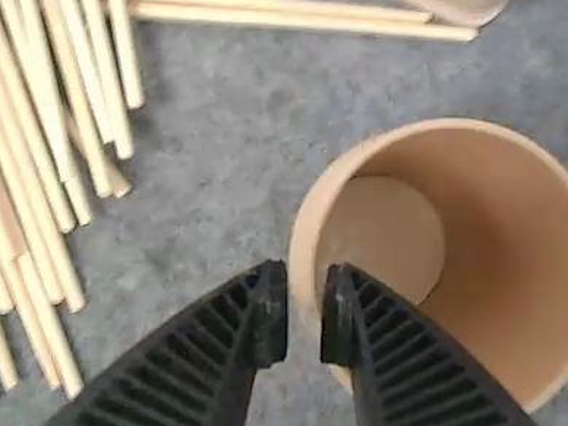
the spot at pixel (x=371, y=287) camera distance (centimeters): 12.7
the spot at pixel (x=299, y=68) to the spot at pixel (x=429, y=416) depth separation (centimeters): 17.5
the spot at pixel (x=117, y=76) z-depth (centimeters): 25.9
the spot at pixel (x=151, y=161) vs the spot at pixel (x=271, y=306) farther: spot at pixel (x=151, y=161)
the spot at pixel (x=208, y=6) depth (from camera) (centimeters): 25.9
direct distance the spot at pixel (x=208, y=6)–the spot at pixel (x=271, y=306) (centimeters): 17.2
